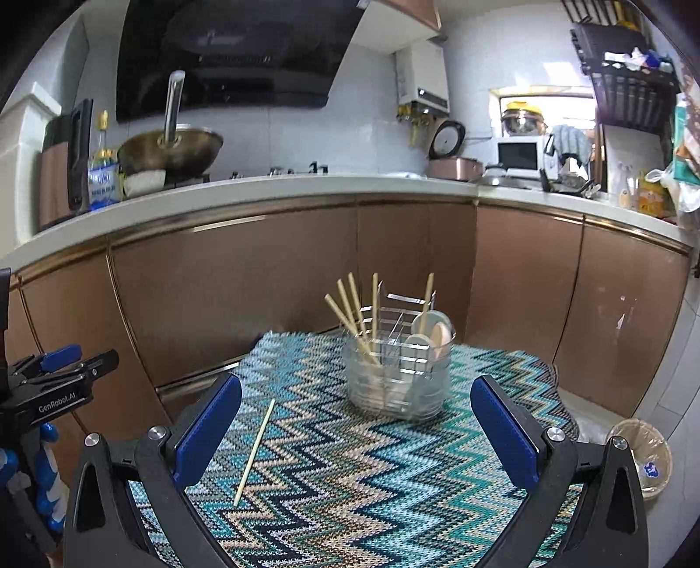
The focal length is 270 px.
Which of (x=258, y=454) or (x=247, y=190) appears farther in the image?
(x=247, y=190)

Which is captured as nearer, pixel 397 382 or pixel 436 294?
pixel 397 382

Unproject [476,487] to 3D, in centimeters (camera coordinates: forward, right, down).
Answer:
(22.8, 13.7, 21.7)

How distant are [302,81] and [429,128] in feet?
2.910

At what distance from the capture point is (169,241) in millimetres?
402

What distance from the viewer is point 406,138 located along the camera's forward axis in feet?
4.447

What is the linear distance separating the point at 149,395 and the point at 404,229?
0.793 m

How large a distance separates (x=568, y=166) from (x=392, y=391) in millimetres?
1328

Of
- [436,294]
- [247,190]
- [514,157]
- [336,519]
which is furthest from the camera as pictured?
[514,157]

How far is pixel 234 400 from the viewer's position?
0.344ft

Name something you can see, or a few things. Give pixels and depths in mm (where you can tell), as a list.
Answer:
- clear utensil holder (396, 375)
- zigzag-patterned cloth (350, 471): 272 mm

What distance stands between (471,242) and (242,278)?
868mm

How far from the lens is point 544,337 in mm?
852

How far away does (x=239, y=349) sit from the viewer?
1.822 ft

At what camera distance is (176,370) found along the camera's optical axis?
1.544 feet

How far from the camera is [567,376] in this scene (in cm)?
78.0

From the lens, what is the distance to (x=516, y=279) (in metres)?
0.913

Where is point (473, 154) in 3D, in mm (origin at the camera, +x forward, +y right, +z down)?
(1393, 725, -889)
